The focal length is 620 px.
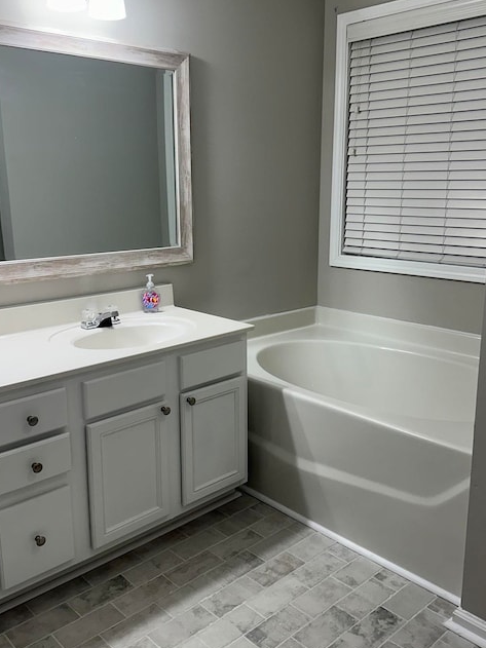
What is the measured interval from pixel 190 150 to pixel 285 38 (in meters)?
0.81

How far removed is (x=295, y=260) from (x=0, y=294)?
1.56m

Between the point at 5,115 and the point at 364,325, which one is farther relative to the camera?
the point at 364,325

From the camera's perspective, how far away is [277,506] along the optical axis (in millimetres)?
2548

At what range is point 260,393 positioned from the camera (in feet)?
8.39

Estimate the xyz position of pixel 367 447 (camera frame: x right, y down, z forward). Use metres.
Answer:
(0.44, 0.43, 2.20)

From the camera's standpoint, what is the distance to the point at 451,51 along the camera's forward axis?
2.69 m

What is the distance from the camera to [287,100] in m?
3.03

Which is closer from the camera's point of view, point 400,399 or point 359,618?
point 359,618

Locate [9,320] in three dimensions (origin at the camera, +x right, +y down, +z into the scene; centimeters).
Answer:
(-83, -1, 221)

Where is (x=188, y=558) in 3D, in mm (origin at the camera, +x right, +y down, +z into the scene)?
(-193, 828, 2231)

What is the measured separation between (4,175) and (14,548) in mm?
1234

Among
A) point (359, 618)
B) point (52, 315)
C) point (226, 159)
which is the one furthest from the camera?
point (226, 159)

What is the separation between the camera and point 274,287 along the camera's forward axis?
10.4 ft

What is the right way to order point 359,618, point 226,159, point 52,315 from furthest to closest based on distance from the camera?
point 226,159
point 52,315
point 359,618

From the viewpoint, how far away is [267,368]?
9.61ft

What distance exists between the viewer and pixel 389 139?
2.98m

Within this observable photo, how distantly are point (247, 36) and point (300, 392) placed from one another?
64.6 inches

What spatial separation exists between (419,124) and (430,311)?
0.87 m

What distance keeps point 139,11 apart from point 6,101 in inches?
26.7

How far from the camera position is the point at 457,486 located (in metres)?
1.97

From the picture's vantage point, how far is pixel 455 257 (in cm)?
283
